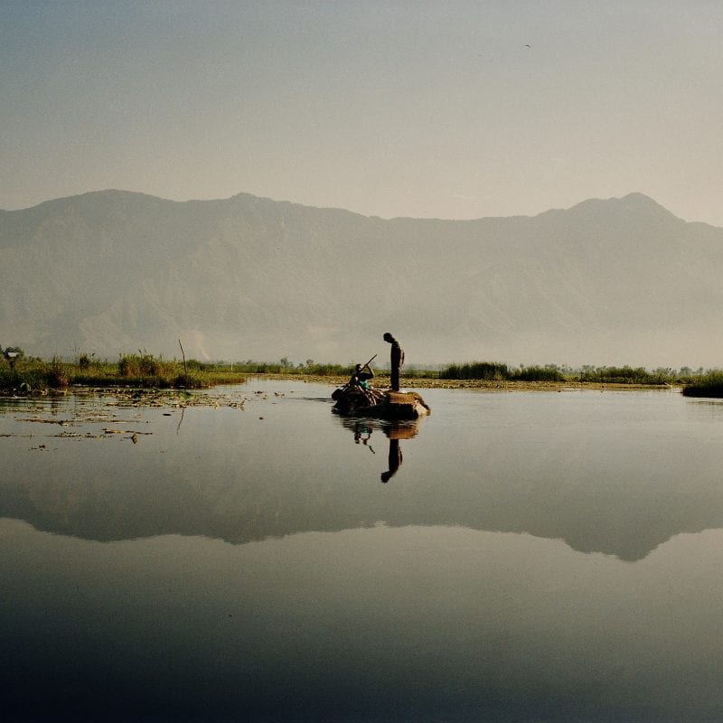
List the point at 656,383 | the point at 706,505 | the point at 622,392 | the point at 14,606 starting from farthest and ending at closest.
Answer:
1. the point at 656,383
2. the point at 622,392
3. the point at 706,505
4. the point at 14,606

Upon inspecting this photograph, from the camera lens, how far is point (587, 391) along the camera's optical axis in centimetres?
4791

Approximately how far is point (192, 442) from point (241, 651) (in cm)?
1234

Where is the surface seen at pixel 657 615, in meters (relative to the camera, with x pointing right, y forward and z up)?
(2.58, 7.13, -2.21)

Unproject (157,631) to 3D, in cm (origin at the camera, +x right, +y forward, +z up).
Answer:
(-158, 634, -209)

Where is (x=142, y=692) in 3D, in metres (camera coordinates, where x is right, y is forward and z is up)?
(-1.44, 5.37, -2.17)

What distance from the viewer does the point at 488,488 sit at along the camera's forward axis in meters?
13.4

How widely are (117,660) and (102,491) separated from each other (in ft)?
21.2

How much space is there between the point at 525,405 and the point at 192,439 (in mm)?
19216

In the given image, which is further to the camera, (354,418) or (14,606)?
(354,418)

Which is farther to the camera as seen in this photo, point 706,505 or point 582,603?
point 706,505

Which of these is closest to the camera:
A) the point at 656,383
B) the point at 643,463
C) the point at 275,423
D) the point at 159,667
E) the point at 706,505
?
the point at 159,667

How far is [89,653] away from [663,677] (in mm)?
4148

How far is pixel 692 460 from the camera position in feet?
57.2

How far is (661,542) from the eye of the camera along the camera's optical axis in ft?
32.8

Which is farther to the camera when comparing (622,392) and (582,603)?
(622,392)

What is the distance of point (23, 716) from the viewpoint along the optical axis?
16.6 ft

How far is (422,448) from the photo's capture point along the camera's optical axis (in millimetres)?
18078

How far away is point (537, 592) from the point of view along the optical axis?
7.72 metres

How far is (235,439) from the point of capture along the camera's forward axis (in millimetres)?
18859

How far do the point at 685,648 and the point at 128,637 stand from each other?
4302mm

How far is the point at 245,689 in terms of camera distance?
17.9 feet

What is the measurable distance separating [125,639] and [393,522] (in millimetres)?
4730
